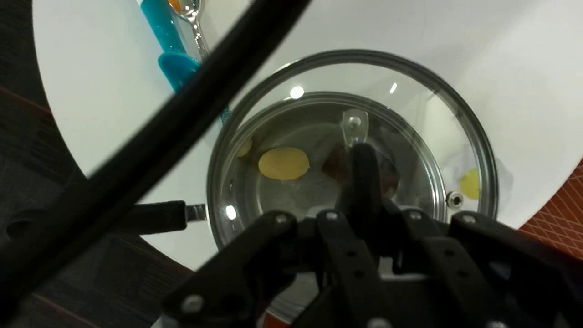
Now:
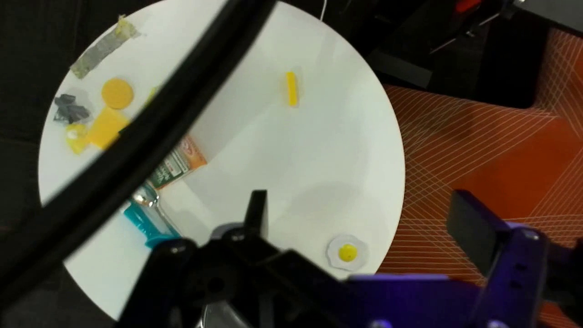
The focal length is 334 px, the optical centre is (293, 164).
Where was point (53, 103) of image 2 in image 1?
out of view
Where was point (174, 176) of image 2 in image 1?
out of view
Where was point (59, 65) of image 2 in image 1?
out of view
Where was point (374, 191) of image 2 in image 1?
[555, 97]
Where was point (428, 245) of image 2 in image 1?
hidden
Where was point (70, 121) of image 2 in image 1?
out of view
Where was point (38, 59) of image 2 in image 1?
out of view
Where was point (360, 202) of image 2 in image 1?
[524, 109]
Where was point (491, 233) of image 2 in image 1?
on the gripper
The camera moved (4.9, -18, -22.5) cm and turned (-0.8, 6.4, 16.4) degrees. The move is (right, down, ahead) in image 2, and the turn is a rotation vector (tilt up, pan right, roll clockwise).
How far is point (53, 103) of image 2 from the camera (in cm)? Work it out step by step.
Same point in image 1: out of view, so can't triangulate
Depth ≈ 52.6 cm
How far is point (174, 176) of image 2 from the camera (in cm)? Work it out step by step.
Same point in image 1: out of view, so can't triangulate
Depth ≈ 43.4 cm
